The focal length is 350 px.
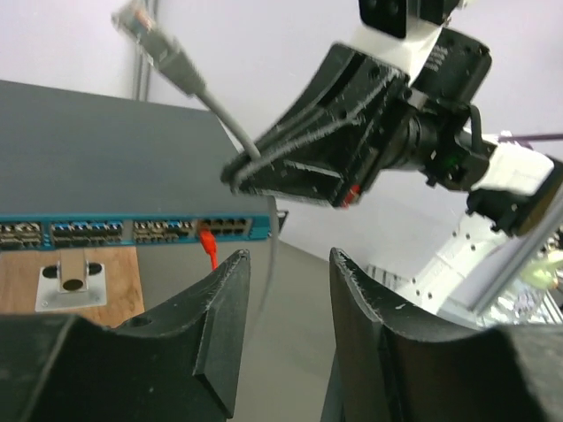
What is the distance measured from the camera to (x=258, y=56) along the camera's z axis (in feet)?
2.607

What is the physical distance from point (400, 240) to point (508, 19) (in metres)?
0.514

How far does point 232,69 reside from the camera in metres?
0.824

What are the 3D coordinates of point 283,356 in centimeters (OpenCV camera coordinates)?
(0.4, 25.8, 61.3)

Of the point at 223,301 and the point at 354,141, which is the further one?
the point at 354,141

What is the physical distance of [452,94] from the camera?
0.277 metres

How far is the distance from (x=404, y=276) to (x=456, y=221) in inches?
7.93

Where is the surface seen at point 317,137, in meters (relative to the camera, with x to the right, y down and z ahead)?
(0.023, -0.047, 0.221)

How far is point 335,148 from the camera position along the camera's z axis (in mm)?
238

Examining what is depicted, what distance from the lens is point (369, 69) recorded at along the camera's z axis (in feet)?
0.703

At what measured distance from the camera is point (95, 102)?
0.498m

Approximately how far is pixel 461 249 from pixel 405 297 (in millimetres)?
118

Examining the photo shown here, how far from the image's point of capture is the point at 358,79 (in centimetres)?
21.7

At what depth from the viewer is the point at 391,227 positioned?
874mm

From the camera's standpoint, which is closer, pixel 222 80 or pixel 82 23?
pixel 82 23

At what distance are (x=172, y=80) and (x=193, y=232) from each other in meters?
0.261

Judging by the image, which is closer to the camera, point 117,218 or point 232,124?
point 232,124
